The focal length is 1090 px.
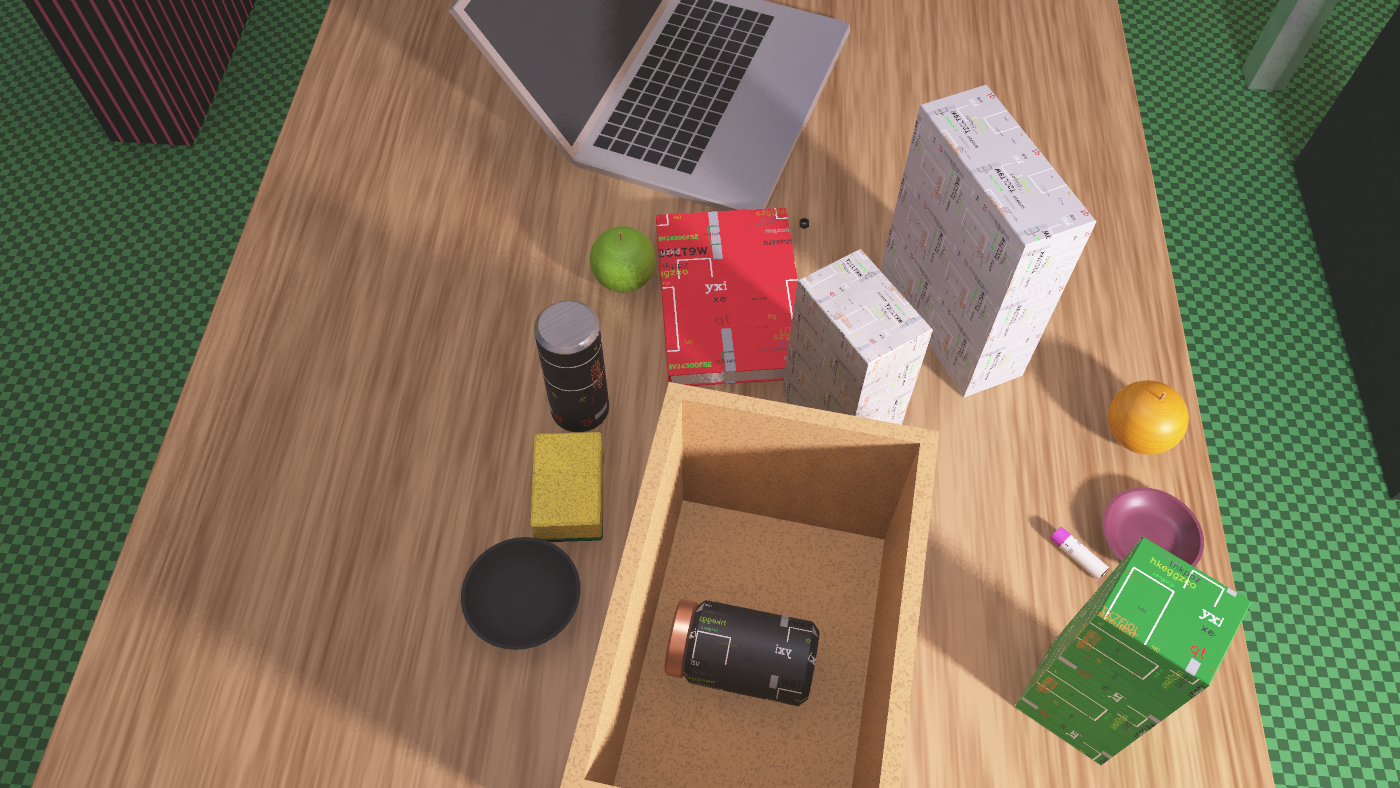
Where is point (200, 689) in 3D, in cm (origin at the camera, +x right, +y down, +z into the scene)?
(-39.1, 23.2, 85.2)

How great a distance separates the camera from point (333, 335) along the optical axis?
1.03 meters

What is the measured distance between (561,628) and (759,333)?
12.96 inches

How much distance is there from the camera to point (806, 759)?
2.705 ft

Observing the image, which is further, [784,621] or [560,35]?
[560,35]

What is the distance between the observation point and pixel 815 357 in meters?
0.89

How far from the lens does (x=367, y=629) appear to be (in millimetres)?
878

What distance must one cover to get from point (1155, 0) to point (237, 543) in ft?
7.94

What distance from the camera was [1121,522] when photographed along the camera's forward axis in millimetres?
930

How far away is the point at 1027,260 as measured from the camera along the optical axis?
0.83 m

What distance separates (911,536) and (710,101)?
24.41 inches

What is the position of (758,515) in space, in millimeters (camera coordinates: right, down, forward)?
(50, 104, 932)

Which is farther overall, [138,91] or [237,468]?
[138,91]

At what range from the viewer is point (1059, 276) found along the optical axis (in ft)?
2.88

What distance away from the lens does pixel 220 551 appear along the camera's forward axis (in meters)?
0.91

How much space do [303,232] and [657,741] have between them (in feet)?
2.05

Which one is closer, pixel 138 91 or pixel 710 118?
pixel 710 118
